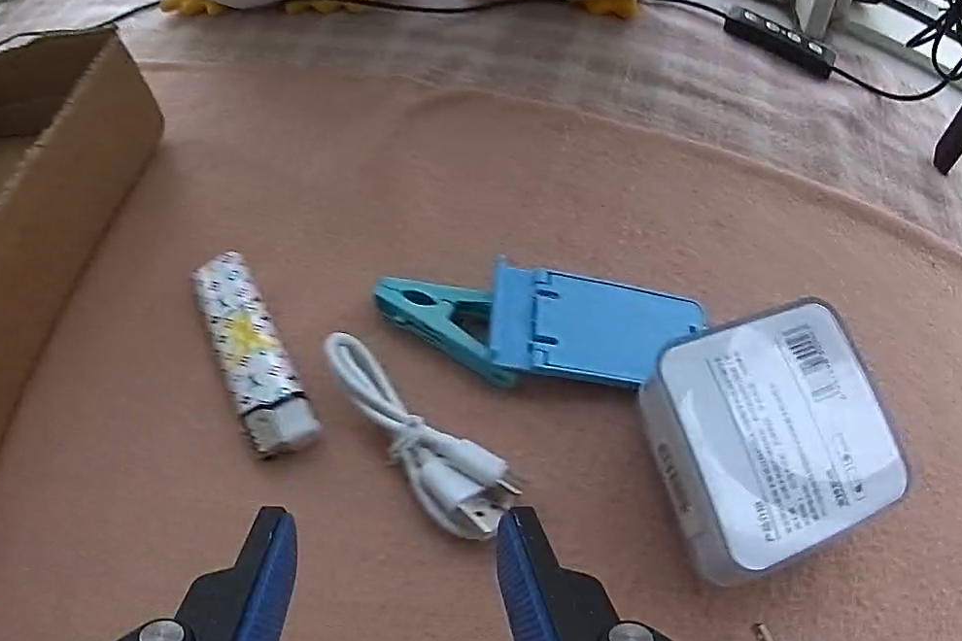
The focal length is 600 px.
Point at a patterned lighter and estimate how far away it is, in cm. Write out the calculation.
Position in the image: (252, 365)
Edges: (218, 369), (282, 342)
Apparent size = √((282 - 218)² + (369 - 342)²) = 69 px
Physical size ≈ 2.5 cm
Distance from the camera = focal length × physical size / apparent size = 600 × 2.5 / 69 = 21.7 cm
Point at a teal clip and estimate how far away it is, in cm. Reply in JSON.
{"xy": [441, 317], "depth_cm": 19.8}
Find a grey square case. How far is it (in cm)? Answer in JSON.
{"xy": [776, 438], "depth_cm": 13.8}
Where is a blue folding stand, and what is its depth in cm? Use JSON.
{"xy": [592, 326], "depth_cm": 18.9}
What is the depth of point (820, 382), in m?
0.14
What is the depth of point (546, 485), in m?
0.18
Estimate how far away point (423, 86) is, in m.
0.27
